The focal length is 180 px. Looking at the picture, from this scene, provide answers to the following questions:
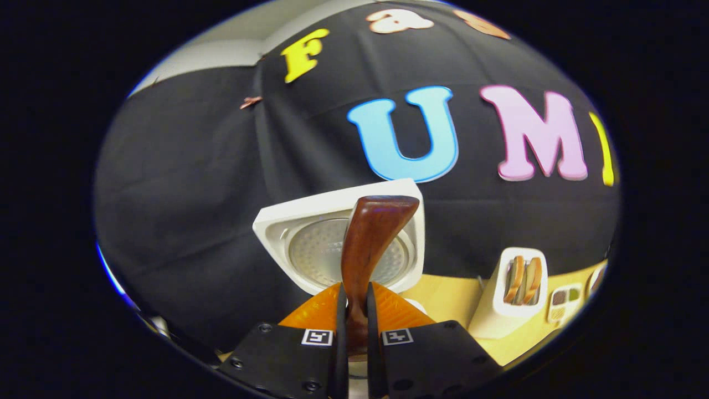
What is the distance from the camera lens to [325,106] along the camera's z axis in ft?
1.593

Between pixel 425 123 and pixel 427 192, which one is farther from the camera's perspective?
pixel 427 192

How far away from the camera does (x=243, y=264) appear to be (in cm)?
76.6

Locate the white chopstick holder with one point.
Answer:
(512, 299)

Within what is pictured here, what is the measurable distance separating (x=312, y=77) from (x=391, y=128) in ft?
1.161

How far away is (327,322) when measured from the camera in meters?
0.076

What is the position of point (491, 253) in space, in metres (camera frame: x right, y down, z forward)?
(0.471, 0.197, 0.457)

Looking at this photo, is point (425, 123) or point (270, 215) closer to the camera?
point (270, 215)

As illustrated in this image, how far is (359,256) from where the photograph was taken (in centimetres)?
9.3

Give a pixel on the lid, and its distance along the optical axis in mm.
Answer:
(310, 249), 254 mm

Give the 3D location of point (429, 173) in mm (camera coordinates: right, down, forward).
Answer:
(213, -99, 475)

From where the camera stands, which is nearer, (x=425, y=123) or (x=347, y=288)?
(x=347, y=288)

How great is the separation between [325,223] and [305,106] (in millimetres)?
512

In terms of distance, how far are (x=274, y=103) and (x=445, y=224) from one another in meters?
0.804

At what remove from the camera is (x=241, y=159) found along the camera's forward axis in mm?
620

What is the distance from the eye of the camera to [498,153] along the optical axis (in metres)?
0.351

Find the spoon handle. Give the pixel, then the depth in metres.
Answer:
[368, 244], 0.089 metres

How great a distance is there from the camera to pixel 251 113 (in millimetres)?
558

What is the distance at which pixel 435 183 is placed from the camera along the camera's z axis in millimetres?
481

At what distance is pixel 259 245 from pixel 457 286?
84.1 cm
